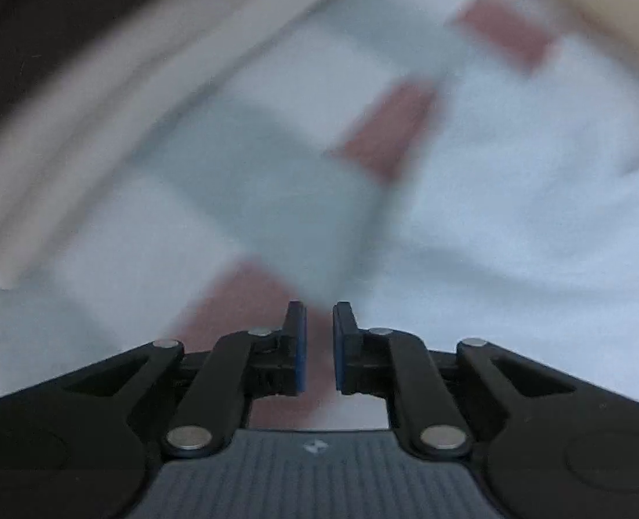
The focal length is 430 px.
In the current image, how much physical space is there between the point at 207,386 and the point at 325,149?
0.460ft

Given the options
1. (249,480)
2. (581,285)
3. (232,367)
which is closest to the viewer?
(249,480)

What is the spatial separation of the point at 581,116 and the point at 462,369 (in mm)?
202

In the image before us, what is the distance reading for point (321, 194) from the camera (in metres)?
0.188

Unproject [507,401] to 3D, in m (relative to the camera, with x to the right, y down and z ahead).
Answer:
(0.035, 0.027, 0.072)

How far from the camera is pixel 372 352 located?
11.0 centimetres

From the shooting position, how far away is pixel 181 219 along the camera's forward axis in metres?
0.180

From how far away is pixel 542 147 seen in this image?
0.201 meters

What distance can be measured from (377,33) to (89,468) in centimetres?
24.4

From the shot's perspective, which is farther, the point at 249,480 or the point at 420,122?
the point at 420,122

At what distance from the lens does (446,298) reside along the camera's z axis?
0.173 meters

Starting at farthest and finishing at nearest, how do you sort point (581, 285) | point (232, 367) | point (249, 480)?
point (581, 285) > point (232, 367) > point (249, 480)

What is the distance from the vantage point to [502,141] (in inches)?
7.87

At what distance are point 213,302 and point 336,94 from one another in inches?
4.67

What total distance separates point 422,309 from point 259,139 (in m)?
0.106

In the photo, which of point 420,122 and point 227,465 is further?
point 420,122

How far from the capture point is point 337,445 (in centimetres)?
6.4

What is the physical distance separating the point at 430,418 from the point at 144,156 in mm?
171

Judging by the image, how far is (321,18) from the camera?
224 mm

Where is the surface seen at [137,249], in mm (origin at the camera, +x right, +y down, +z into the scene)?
(-78, -3, 174)

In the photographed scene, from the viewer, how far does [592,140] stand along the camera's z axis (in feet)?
0.676

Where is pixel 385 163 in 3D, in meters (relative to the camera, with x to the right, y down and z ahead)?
(0.030, -0.044, 0.194)

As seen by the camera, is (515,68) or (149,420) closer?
(149,420)
